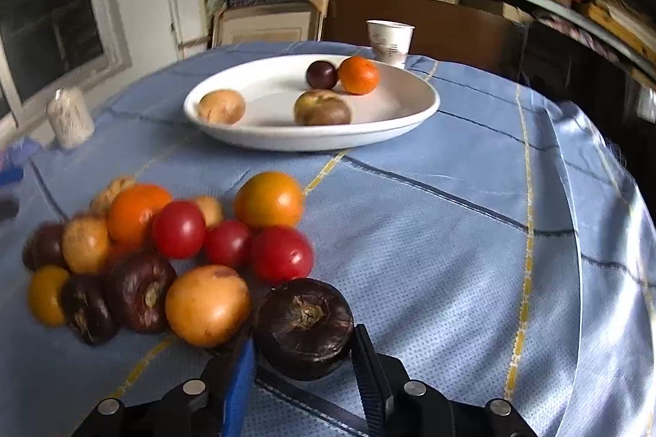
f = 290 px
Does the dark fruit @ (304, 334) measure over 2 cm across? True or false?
true

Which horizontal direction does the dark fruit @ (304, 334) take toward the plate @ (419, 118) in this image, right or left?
right

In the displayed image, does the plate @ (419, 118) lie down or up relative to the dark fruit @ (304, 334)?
up

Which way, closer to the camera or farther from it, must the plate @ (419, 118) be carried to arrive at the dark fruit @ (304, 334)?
closer

